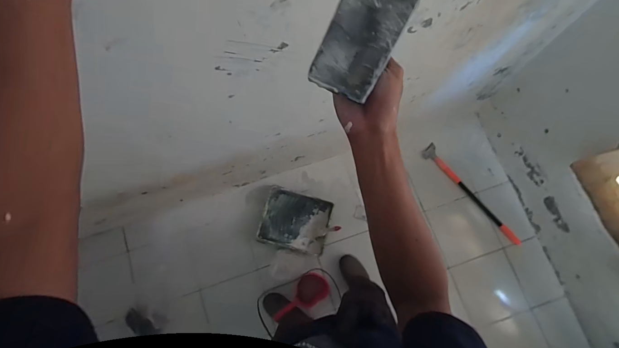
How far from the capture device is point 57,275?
10.01 inches

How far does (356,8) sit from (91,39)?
0.508m

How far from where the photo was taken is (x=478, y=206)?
5.409 feet

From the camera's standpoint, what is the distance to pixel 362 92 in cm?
32.8

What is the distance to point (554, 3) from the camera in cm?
87.6

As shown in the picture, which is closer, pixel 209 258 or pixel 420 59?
pixel 420 59

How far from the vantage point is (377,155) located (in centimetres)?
36.2

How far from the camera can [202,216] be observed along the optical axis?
1.593 metres

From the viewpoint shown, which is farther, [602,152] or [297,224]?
[297,224]

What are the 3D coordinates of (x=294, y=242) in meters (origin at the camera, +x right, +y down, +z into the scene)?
(-0.074, 0.347, 1.543)

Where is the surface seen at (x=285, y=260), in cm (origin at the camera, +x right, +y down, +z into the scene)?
(-11.4, 40.8, 143.9)

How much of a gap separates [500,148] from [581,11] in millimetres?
719

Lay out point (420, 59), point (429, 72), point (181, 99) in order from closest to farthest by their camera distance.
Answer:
point (181, 99) → point (420, 59) → point (429, 72)

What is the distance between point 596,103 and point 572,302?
39.03 inches

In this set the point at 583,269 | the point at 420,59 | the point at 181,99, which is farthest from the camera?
the point at 583,269

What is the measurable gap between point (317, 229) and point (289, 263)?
0.218 metres

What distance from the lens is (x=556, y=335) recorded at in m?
1.465

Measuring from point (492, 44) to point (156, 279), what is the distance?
1.742 metres

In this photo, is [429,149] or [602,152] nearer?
[602,152]

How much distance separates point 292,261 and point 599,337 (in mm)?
1436

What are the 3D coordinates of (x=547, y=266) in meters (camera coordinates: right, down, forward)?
(1.180, 0.460, 1.510)

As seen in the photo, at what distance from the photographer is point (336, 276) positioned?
147.6 centimetres

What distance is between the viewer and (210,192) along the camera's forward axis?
1592mm
